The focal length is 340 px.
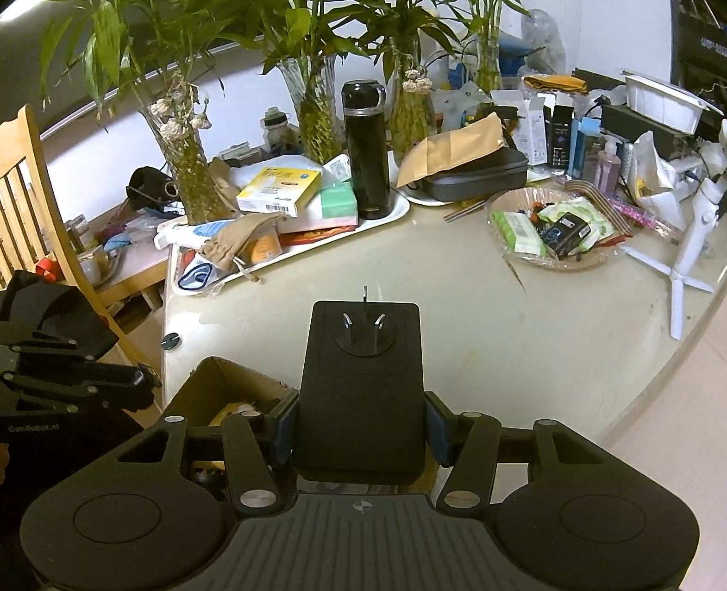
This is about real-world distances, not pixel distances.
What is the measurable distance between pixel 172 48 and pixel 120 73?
0.363 ft

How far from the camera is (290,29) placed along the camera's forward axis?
394 millimetres

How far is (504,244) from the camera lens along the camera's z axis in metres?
0.48

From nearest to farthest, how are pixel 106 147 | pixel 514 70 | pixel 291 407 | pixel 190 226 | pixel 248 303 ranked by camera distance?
1. pixel 291 407
2. pixel 248 303
3. pixel 190 226
4. pixel 106 147
5. pixel 514 70

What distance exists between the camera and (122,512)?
0.04m

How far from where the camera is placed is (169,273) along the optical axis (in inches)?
22.62

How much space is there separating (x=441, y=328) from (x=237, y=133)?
0.93m

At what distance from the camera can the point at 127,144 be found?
84.2cm

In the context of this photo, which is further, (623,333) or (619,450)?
(623,333)

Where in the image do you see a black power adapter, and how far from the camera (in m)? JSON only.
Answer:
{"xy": [364, 389], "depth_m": 0.126}

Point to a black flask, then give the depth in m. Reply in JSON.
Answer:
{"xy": [366, 148], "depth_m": 0.519}

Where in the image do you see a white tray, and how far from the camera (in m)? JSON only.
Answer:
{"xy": [394, 210], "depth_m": 0.604}

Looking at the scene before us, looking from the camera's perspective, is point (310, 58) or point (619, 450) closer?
point (619, 450)

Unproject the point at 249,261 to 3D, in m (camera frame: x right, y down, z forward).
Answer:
(-0.174, -0.053, 0.509)

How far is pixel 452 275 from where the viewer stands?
47.3 centimetres

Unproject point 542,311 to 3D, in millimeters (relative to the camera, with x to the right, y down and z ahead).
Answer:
(230, 18, 402)

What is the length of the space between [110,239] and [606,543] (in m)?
1.19

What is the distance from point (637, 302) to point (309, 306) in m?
0.48

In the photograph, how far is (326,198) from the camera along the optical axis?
55.1 centimetres

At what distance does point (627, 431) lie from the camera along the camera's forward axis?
283mm
